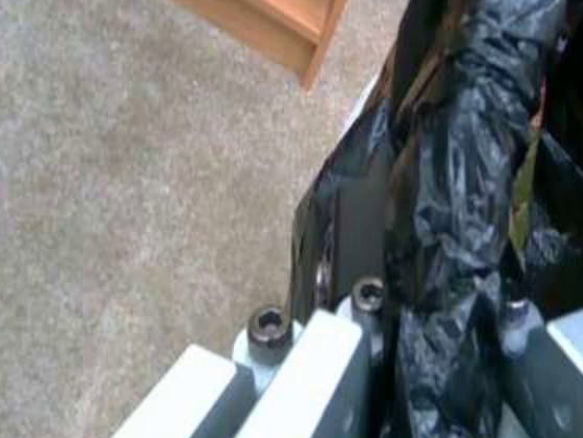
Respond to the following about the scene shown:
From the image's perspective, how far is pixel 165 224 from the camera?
508 millimetres

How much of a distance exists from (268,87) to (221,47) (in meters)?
0.068

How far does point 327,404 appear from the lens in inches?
2.97

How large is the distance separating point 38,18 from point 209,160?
206mm

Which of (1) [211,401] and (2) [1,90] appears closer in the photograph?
(1) [211,401]

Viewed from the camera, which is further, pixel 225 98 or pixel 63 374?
pixel 225 98

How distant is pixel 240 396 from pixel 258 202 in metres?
0.476

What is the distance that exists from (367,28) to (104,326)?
20.21 inches

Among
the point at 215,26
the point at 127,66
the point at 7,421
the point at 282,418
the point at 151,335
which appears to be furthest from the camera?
the point at 215,26

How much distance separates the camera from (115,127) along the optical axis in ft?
1.756

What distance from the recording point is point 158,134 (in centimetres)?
55.1

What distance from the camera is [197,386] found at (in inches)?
3.21

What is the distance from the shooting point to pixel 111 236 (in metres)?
0.484

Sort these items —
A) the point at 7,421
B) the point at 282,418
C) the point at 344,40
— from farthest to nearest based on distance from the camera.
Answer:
the point at 344,40 → the point at 7,421 → the point at 282,418

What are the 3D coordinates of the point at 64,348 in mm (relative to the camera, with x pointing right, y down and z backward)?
(-174, 74, -431)

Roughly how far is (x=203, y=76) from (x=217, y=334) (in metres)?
0.242

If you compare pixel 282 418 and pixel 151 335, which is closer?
pixel 282 418

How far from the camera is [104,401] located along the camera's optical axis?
42.4 cm

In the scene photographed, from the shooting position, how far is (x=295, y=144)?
2.024 ft

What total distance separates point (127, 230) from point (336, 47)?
14.69 inches

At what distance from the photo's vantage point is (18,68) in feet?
1.717

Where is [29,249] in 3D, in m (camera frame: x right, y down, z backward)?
(-0.213, 0.018, -0.455)

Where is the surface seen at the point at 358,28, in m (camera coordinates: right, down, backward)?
(0.103, -0.218, -0.769)
